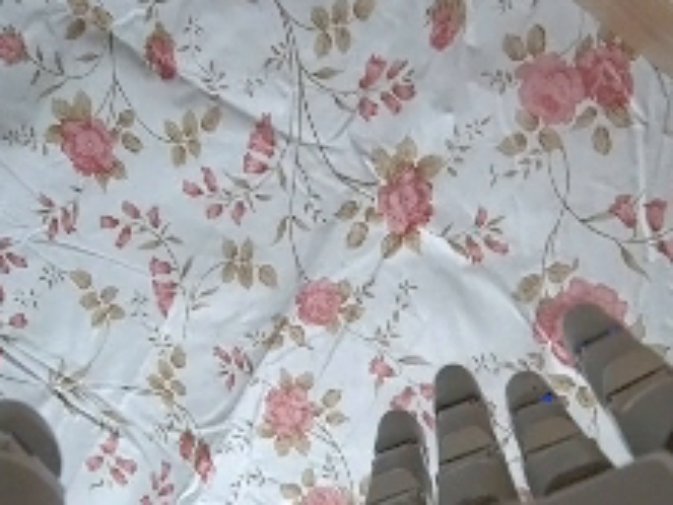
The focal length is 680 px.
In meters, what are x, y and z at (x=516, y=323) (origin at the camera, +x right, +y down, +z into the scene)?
(0.174, 0.065, 0.639)

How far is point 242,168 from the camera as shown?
0.69 m

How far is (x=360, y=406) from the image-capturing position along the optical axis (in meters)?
0.69

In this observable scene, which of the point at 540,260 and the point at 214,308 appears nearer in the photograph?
the point at 540,260

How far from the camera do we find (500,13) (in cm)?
60.5

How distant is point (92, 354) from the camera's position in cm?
77.1

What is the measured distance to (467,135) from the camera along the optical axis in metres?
0.62

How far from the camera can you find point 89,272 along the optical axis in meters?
0.75

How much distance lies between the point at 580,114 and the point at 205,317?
41.3cm

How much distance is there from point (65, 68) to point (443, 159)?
0.39 meters

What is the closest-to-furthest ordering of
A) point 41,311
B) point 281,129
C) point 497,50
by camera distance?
point 497,50 → point 281,129 → point 41,311

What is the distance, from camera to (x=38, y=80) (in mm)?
729

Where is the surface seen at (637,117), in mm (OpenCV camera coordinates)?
(264, -106, 592)

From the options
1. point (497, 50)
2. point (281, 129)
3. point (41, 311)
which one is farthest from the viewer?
point (41, 311)

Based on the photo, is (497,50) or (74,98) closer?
(497,50)

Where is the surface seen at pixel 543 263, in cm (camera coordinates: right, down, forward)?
(19.5, 1.1, 62.6)

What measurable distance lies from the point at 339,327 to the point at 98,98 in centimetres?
31.9

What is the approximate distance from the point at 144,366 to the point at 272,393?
0.508ft

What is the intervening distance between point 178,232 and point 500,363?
1.157 feet

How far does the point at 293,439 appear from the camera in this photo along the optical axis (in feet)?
2.34

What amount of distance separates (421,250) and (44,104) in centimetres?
40.7

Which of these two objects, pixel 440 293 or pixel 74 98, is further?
pixel 74 98

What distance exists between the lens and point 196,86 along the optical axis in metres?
0.69
